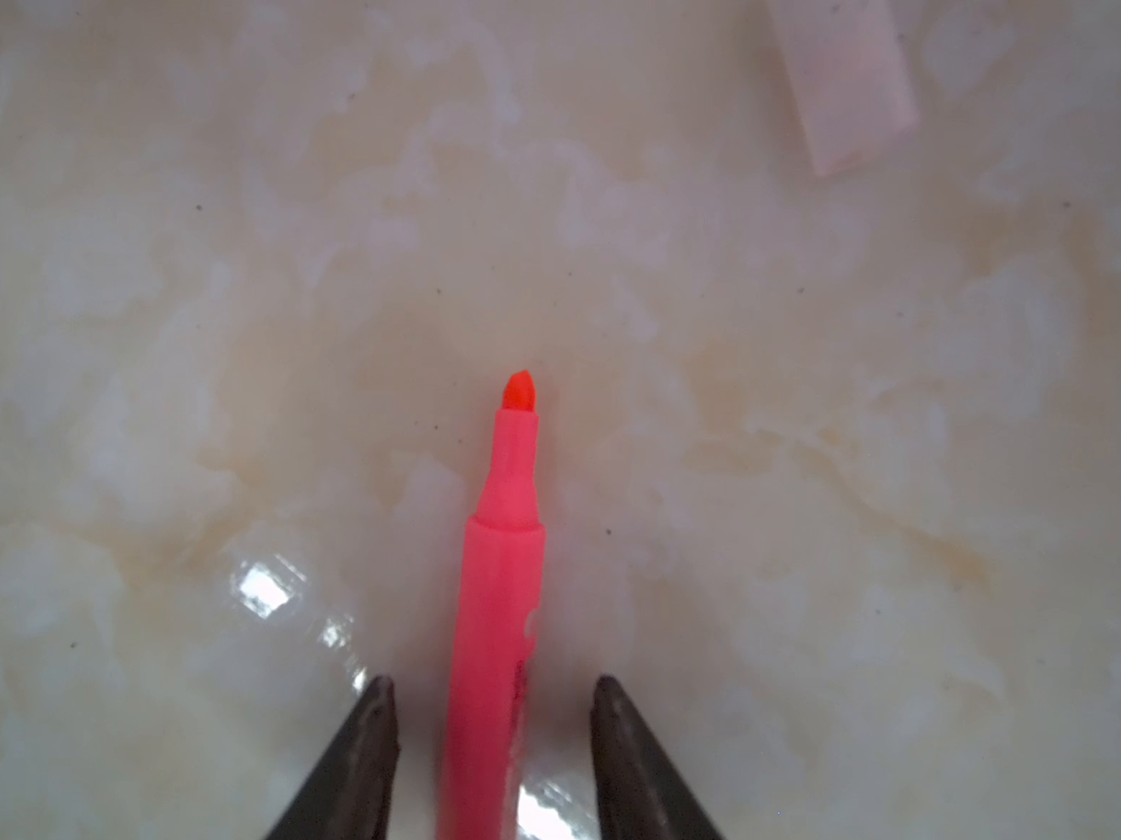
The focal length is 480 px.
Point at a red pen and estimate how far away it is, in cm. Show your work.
Location: (505, 533)
Edge pixels: (457, 613), (532, 620)
Size in the image = sqrt((532 - 457)^2 + (620 - 613)^2) = 75 px
True size ≈ 1.3 cm
Distance from the camera = focal length * true size / size in the image = 480 * 1.3 / 75 = 8.3 cm
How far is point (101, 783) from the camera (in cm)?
10.0
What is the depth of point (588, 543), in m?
0.095
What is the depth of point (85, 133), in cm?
9.5
